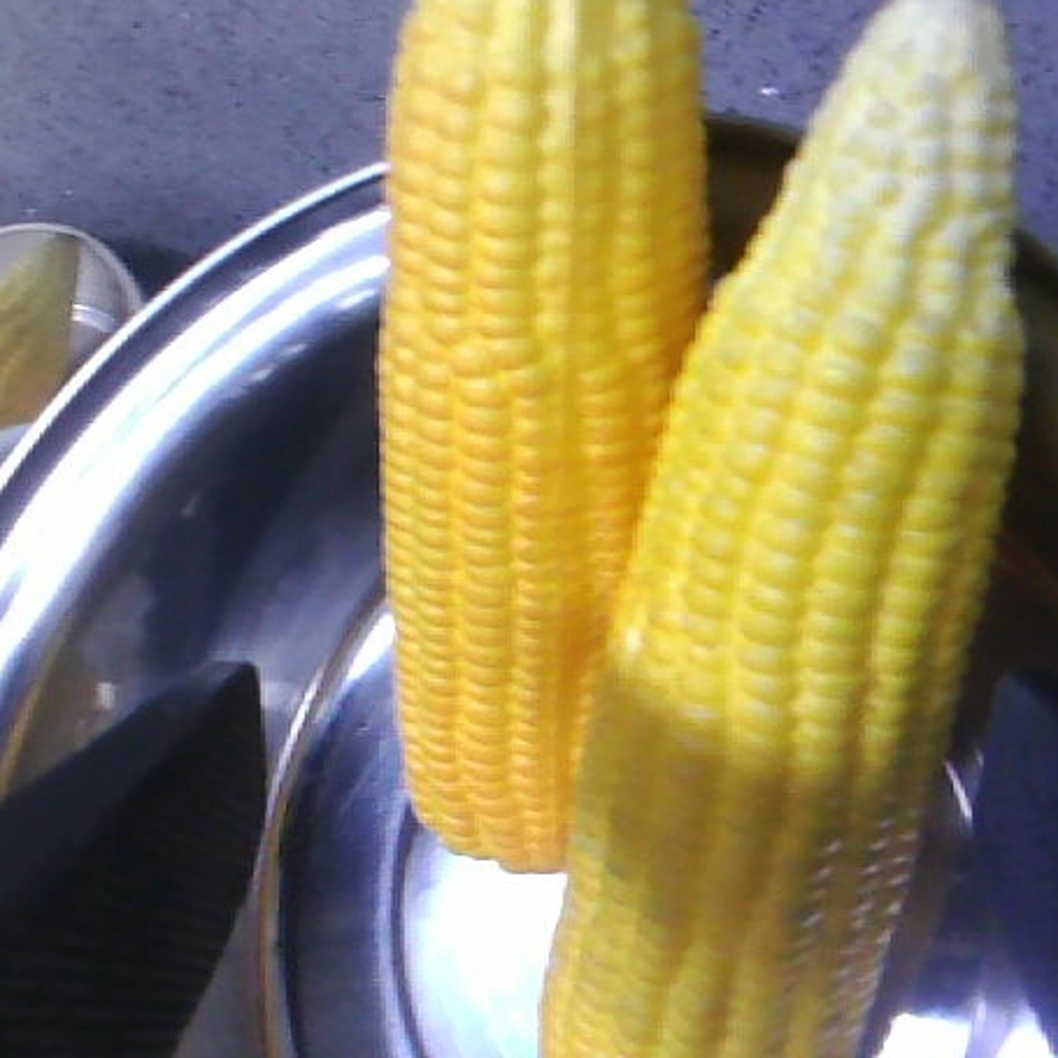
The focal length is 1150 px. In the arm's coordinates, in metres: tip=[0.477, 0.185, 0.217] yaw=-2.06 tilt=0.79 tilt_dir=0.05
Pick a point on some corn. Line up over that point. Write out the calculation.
Corn: pixel (801, 598)
Where the gripper would land: (747, 768)
Offset right in the picture ≈ 0.011 m
Offset up in the picture ≈ 0.020 m
Picture right, in the arm's axes = (cos(yaw), sin(yaw)) = (cos(-2.06), sin(-2.06)) = (-0.470, -0.883)
Picture up, in the arm's axes = (-sin(yaw), cos(yaw)) = (0.883, -0.470)
Move = offset right × picture right + offset up × picture up = 0.011 × (-0.470, -0.883) + 0.020 × (0.883, -0.470) = (0.012, -0.019) m
Goal = tip + move = (0.477, 0.185) + (0.012, -0.019) = (0.489, 0.166) m
Distance to move = √(0.012² + (-0.019)²) = 0.022 m
Lined up before the move (within 0.02 m)? 0.022 ≥ 0.02, so no
